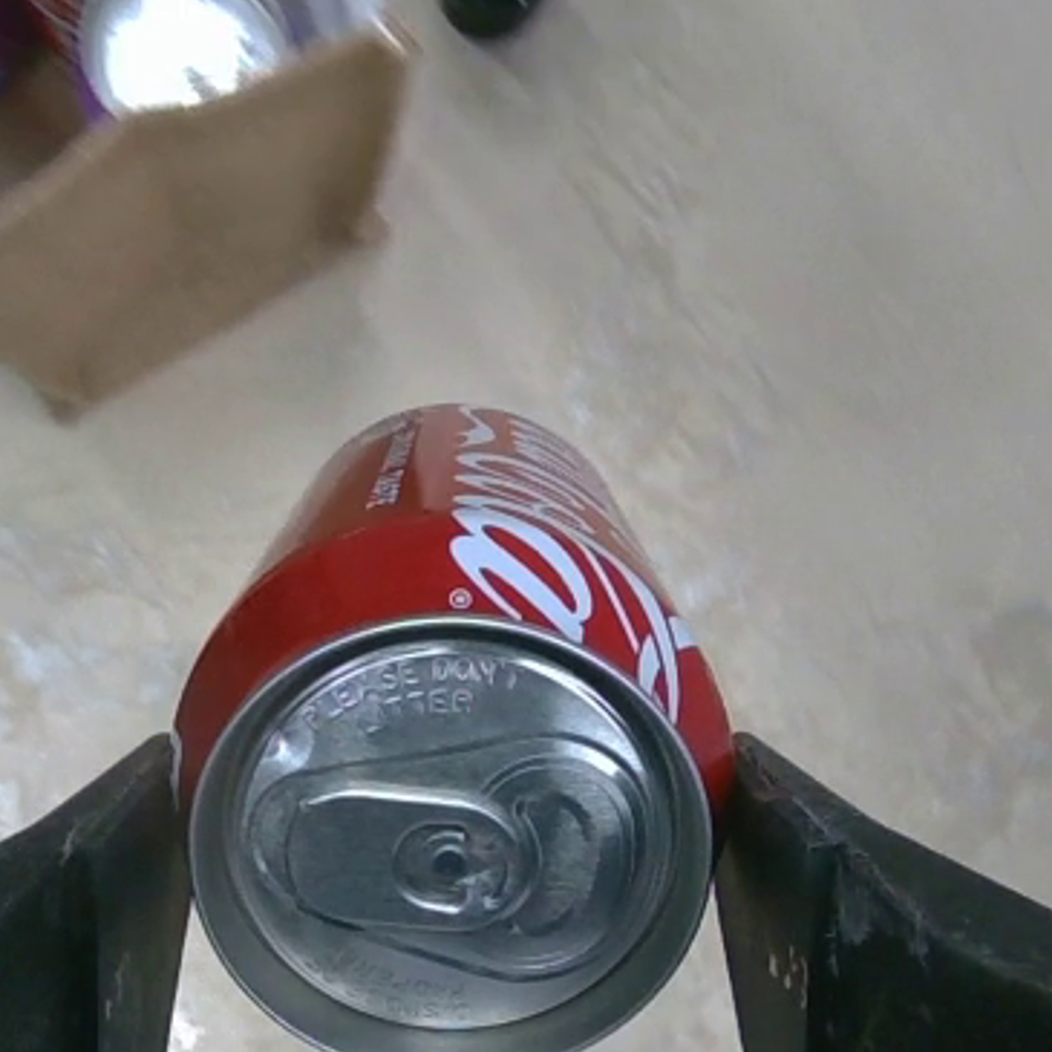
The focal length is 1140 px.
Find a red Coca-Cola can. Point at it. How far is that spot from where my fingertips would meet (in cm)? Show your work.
Where the fingertips would meet: at (457, 755), depth ≈ 15.0 cm
Red Coca-Cola can: at (456, 747), depth ≈ 12.4 cm
Ahead = object depth - fingertip depth = 12.4 - 15.0 = -2.6 cm
Right of the fingertips ≈ 0.0 cm
Down from the fingertips ≈ -0.3 cm
Distance = √(ahead² + right² + down²) = √((-2.6)² + 0.0² + (-0.3)²) = 2.6 cm
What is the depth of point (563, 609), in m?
0.125
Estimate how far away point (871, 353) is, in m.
0.452
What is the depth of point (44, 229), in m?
0.275
